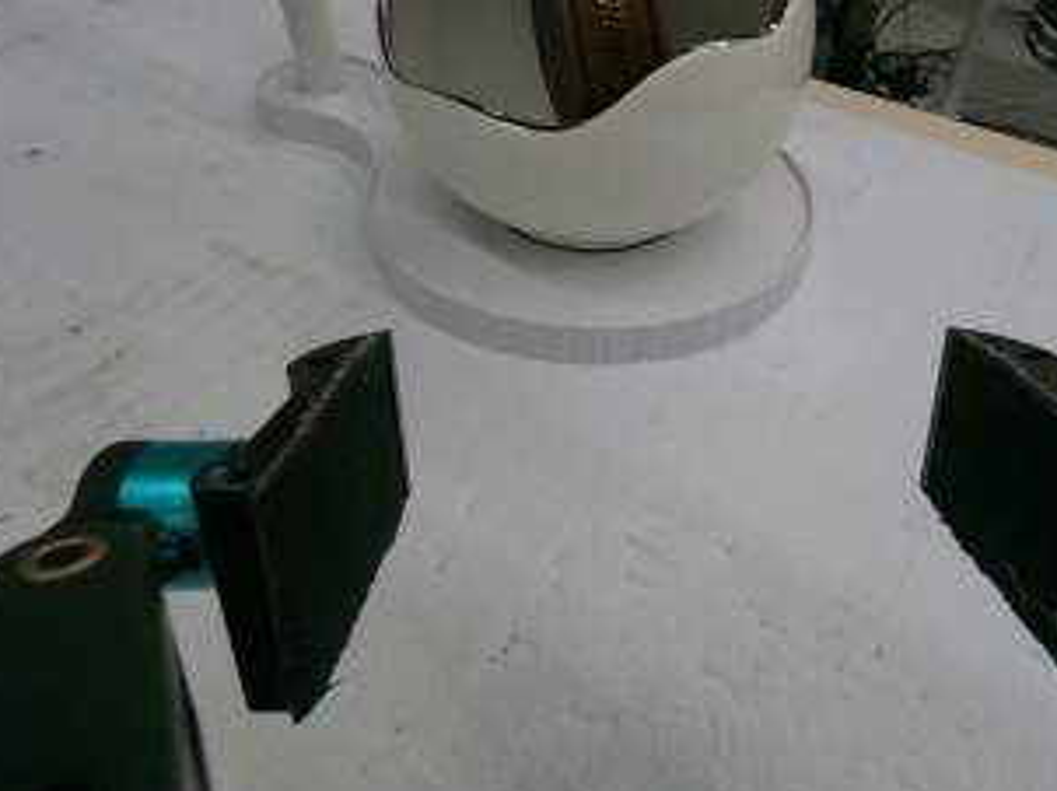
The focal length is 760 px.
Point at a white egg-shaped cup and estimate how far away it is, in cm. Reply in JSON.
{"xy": [596, 183], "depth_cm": 21.5}
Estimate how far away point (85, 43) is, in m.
0.39
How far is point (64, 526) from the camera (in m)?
0.07
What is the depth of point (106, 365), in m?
0.23
